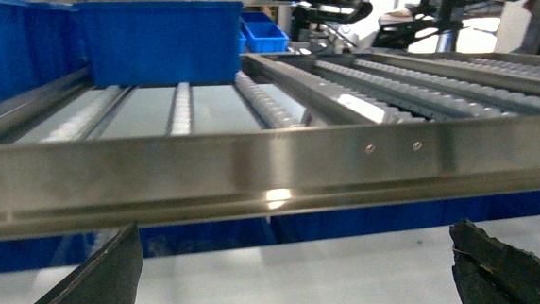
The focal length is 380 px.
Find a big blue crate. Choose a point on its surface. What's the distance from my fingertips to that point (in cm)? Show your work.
Where the fingertips would meet: at (291, 248), depth ≈ 10.0 cm
Big blue crate: at (193, 42), depth ≈ 79.9 cm
Ahead = object depth - fingertip depth = 79.9 - 10.0 = 69.9 cm
Right of the fingertips ≈ -14.5 cm
Down from the fingertips ≈ -27.2 cm
Straight-line distance = sqrt(ahead^2 + right^2 + down^2) = sqrt(69.9^2 + (-14.5)^2 + (-27.2)^2) = 76.4 cm
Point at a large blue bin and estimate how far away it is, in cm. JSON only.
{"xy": [21, 43], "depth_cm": 67.0}
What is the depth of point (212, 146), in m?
0.369
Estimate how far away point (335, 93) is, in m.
0.611
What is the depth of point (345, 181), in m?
0.414
